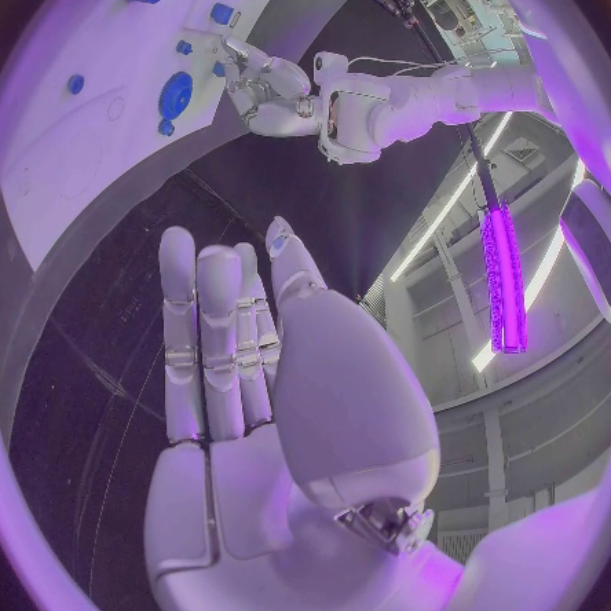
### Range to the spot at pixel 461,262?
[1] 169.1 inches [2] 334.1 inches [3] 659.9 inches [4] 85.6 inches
[4] 85.6 inches

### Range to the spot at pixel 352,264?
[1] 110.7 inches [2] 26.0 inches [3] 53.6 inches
[3] 53.6 inches

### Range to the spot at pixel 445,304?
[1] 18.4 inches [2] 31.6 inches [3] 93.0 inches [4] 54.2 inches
[3] 93.0 inches

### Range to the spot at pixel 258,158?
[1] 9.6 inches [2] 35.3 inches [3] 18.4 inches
[2] 35.3 inches

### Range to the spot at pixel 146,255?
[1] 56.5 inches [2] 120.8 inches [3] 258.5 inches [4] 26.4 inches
[4] 26.4 inches

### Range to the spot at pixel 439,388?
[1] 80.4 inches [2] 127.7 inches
[1] 80.4 inches

